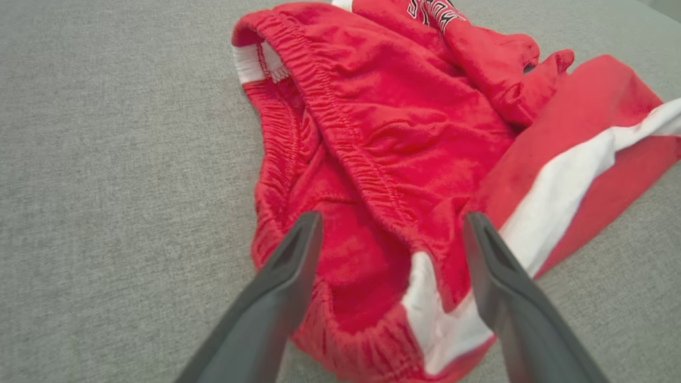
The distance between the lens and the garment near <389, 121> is 178 millimeters.
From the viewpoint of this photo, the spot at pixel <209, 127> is 194 millimeters away.
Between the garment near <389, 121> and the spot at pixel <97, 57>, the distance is 182 millimeters.
